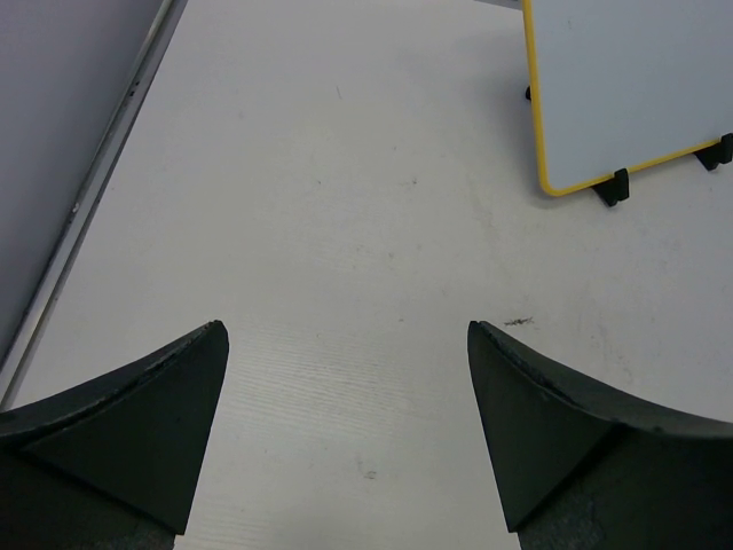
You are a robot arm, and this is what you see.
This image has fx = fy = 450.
Query: Which is nearer in depth, the spot at column 291, row 275 or the spot at column 551, row 504? Use a full sentence.
Result: Comparing how far the spot at column 291, row 275 and the spot at column 551, row 504 are from the camera, the nearer is the spot at column 551, row 504.
Query: how far away is the spot at column 333, row 300 from the camera in this shot
Measure in centimetres. Use a full sentence.
Result: The spot at column 333, row 300 is at a depth of 40.1 cm.
Query: what is distance of the spot at column 551, row 220 to the camera
Measure in centimetres. Use a full sentence.
Result: The spot at column 551, row 220 lies at roughly 45.5 cm from the camera.
